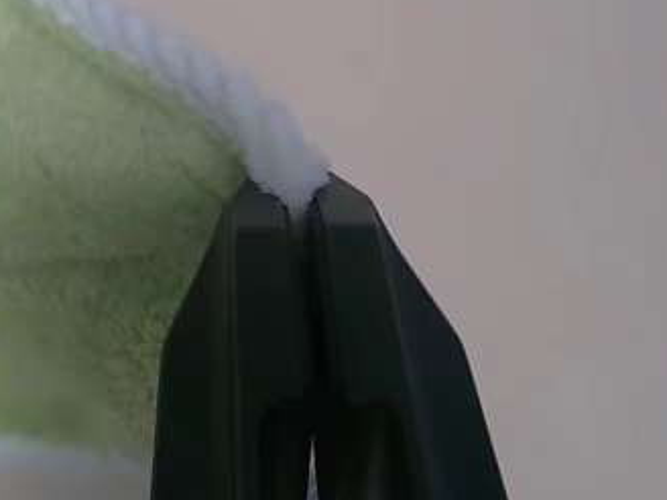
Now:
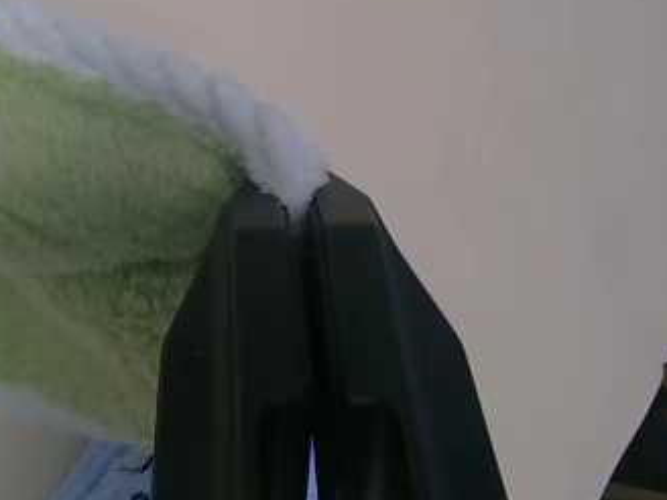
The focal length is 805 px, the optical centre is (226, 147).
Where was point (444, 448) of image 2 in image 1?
on the gripper
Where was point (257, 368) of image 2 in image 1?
on the gripper
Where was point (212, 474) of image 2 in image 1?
on the gripper
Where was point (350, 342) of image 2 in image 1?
on the gripper
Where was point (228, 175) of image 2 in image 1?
moved
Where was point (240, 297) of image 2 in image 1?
on the gripper
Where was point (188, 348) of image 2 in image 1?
on the gripper
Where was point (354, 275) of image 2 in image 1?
on the gripper
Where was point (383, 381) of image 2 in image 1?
on the gripper
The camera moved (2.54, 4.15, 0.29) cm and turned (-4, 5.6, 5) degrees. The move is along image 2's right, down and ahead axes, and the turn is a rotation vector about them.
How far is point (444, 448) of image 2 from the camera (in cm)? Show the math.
Match in image 1: it moves with the camera, so can't triangulate
Depth by eye ≈ 7.7 cm
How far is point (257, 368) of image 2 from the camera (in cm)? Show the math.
Match in image 1: it moves with the camera, so can't triangulate
Depth by eye ≈ 8.6 cm
